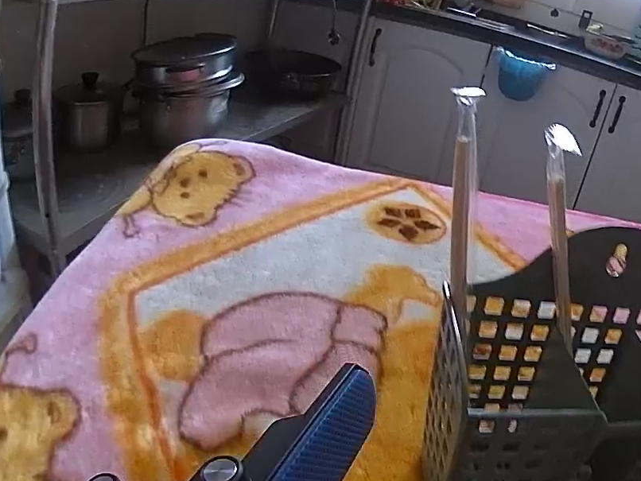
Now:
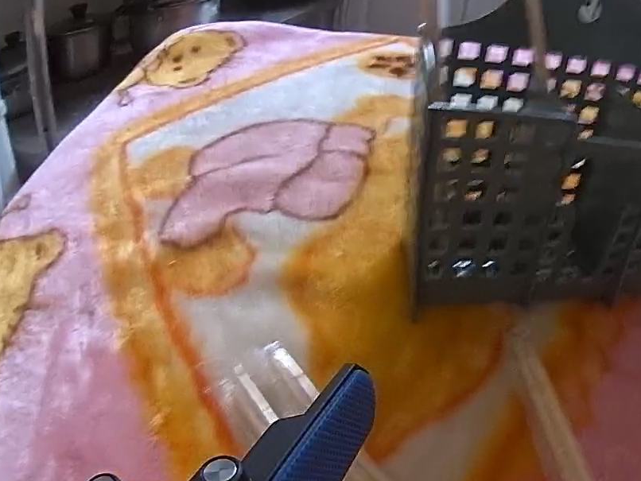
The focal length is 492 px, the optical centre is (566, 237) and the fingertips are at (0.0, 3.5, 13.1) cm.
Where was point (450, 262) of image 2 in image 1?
out of view
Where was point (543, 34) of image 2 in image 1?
[569, 293]
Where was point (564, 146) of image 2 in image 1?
[588, 433]
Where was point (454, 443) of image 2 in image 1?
out of view
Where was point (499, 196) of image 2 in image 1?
[523, 470]
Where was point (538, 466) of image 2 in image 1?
out of view
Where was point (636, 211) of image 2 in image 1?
out of view
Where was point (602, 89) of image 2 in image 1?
[620, 334]
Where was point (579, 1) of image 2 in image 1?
[607, 254]
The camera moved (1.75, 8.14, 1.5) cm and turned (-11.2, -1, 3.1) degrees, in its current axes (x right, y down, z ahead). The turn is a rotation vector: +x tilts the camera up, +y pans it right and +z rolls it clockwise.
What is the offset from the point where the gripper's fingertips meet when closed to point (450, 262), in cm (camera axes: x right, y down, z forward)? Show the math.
Same point in image 1: out of view, so can't triangulate
Estimated depth ≈ 22.1 cm
Right of the camera = (x − centre x) × depth ÷ focal length = (450 − 566) × 22.1 ÷ 492 = -5.2 cm
Down from the camera = (y − centre y) × depth ÷ focal length = (262 − 237) × 22.1 ÷ 492 = 1.1 cm
From the fingertips = (right, down, depth) − fingertips = (-5.2, 1.1, 22.1) − (0.0, 3.5, 13.1) = (-5.2, -2.4, 9.0) cm
Between the fingers? no
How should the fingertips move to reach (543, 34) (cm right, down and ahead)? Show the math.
Same point in image 1: (569, 293)
Lens distortion: too large to triangulate
Estimated depth ≈ 23.2 cm
Right of the camera ≈ -1.2 cm
Down from the camera ≈ -10.2 cm
From the fingertips = (right, down, depth) − fingertips = (-1.2, -10.2, 23.2) − (0.0, 3.5, 13.1) = (-1.2, -13.7, 10.1) cm
Between the fingers? no
